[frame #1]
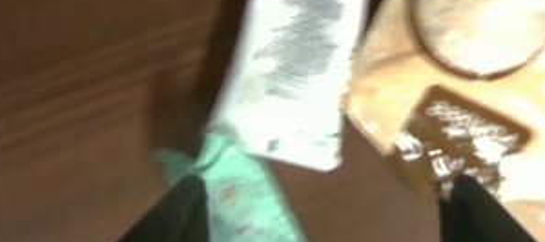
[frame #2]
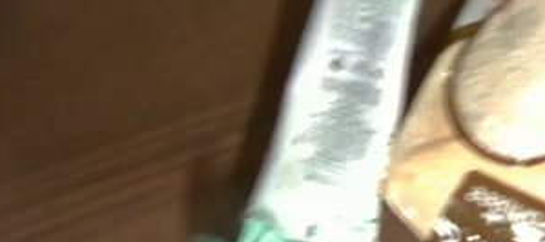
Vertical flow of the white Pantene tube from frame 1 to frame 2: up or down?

down

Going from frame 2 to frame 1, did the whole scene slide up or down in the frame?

up

